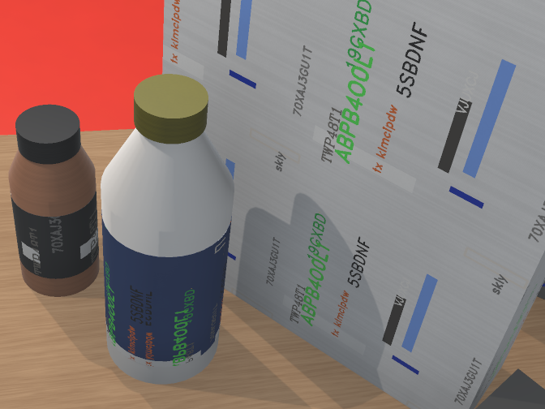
**Question:** From this vantage point, how far off is the bottle at (x=165, y=235)?
[A] 25.7 inches
[B] 14.1 inches
**Answer:** B

**Question:** What is the distance between the camera and the surface at (x=120, y=320)?
[A] 51.4 inches
[B] 34.9 inches
[C] 23.7 inches
[D] 16.1 inches
**Answer:** D

**Question:** how far the surface at (x=479, y=290) from the bottle at (x=165, y=235)
[A] 8.2 inches
[B] 5.4 inches
**Answer:** B

**Question:** Relative to the camera, is the surface at (x=471, y=401) nearer than the surface at (x=87, y=292)?
[A] No
[B] Yes
**Answer:** B

**Question:** What's the depth of the surface at (x=360, y=191) in this frame?
[A] 14.9 inches
[B] 24.7 inches
**Answer:** A

**Question:** Compute the norm of the vector from the surface at (x=471, y=401) to the surface at (x=454, y=76).
[A] 11.4 inches
[B] 6.7 inches
[C] 19.5 inches
**Answer:** B

**Question:** How far does the surface at (x=357, y=31) sit from the surface at (x=120, y=320)?
[A] 7.1 inches
[B] 22.0 inches
[C] 12.5 inches
**Answer:** A

